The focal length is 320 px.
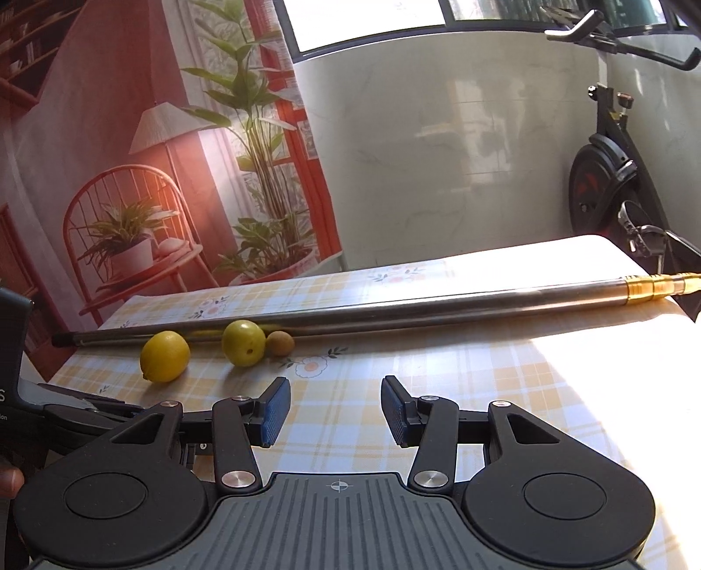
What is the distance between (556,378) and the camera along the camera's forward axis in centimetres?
21.2

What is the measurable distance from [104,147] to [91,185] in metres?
0.119

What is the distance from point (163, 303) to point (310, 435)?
451 millimetres

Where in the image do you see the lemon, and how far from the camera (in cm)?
(164, 356), 31.9 cm

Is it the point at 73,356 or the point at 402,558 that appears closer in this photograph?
the point at 402,558

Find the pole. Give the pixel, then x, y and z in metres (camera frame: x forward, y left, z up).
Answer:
(438, 307), at (0.297, -0.097, -0.001)

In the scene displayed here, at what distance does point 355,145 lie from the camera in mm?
1211

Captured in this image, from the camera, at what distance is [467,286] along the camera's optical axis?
35.5 centimetres

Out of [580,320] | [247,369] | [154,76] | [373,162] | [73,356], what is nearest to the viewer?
[580,320]

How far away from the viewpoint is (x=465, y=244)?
1.362 m

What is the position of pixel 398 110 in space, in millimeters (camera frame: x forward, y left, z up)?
(1105, -250, 770)

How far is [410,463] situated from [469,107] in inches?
51.61

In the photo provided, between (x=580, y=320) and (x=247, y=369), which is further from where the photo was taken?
(x=247, y=369)

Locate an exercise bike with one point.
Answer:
(614, 184)

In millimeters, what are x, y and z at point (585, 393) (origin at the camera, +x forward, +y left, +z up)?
(189, -190, -66)

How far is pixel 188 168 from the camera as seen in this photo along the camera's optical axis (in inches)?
34.19

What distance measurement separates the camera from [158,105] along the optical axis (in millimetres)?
735

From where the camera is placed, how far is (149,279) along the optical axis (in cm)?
90.6

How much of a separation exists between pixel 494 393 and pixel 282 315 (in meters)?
0.223

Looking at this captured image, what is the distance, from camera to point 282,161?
1.027 metres
